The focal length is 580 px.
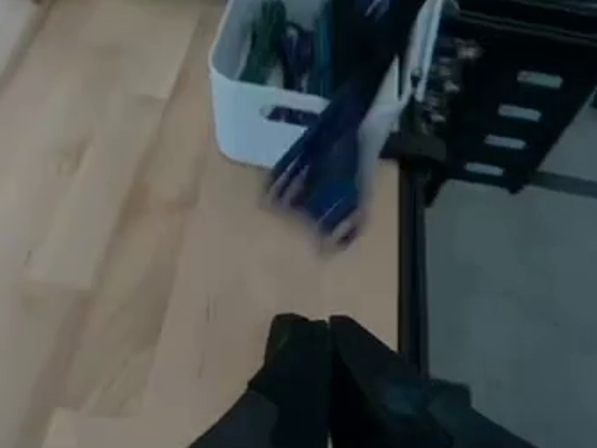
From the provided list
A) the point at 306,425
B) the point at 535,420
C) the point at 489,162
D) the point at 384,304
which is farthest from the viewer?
the point at 535,420

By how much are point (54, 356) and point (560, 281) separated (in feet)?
4.940

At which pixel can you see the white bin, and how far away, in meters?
[238,102], 0.413 meters

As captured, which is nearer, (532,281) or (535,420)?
(535,420)

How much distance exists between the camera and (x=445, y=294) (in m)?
1.494

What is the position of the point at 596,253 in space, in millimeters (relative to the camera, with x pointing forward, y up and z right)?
(1658, -85, 847)

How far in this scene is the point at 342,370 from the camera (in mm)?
84

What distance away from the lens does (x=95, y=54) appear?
51.1cm

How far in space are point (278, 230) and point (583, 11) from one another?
0.452 m

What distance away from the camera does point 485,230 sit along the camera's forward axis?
5.418 ft

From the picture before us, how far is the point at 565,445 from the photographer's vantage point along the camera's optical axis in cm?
127.9

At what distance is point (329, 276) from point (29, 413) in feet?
0.677

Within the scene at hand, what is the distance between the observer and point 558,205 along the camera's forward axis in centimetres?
175.5

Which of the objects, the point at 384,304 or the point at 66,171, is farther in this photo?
the point at 66,171

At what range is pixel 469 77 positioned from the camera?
63.1 cm

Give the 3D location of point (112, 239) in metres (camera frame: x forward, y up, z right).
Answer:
(0.394, -0.011, -0.129)

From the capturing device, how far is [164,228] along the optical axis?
40.7cm

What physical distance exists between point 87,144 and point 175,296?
15.3cm
